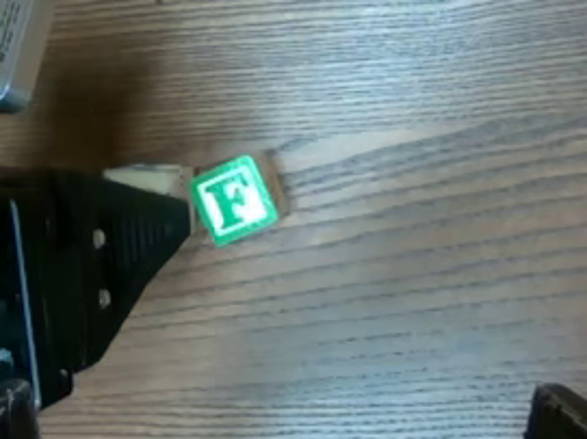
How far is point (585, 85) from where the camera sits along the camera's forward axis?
28.7cm

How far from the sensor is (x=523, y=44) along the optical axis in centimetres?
28.8

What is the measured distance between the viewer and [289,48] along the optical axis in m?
0.303

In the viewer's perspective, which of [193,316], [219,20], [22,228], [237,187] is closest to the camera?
[22,228]

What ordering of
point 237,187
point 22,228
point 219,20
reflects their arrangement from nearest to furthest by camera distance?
point 22,228
point 237,187
point 219,20

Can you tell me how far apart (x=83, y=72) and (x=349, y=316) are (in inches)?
6.50

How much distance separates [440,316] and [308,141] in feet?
0.314

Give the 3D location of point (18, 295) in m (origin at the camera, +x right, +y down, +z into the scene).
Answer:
(-0.076, 0.021, 0.194)

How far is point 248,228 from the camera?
0.287 metres

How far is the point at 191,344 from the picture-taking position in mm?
332

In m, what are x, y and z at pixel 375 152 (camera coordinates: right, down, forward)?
(0.035, -0.029, 0.305)

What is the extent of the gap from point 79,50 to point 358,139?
135 mm

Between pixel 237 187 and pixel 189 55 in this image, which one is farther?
pixel 189 55

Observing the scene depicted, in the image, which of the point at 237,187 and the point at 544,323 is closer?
the point at 237,187

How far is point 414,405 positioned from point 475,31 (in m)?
0.165

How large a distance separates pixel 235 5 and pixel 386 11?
66mm

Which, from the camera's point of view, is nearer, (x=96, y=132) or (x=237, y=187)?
(x=237, y=187)

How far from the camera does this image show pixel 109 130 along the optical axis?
1.054 ft

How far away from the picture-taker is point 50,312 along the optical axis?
20.0 centimetres

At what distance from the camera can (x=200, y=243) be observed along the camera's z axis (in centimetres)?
32.3

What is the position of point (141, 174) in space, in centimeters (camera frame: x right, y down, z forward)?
(-6.8, -2.1, 31.2)

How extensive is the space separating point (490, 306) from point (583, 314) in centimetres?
3.8

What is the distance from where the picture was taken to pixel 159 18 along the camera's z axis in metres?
0.309
